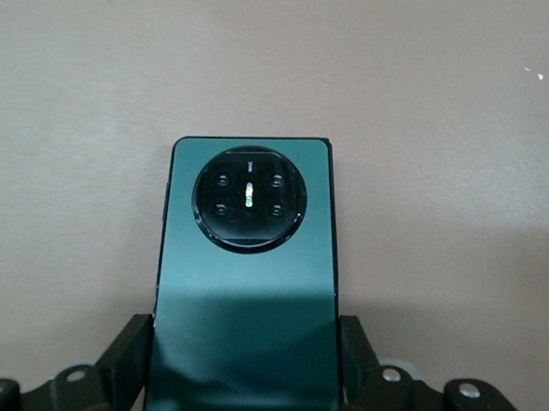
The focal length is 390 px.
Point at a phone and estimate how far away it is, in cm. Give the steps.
Location: (247, 335)
Opposite edges: (158, 278), (336, 278)
Apparent span = 336 − 158 = 178 px
Real span ≈ 6.5 cm
Depth = focal length × real span / apparent span = 390 × 6.5 / 178 = 14.2 cm
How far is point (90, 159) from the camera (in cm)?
18.2
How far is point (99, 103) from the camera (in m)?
0.185
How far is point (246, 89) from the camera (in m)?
0.195
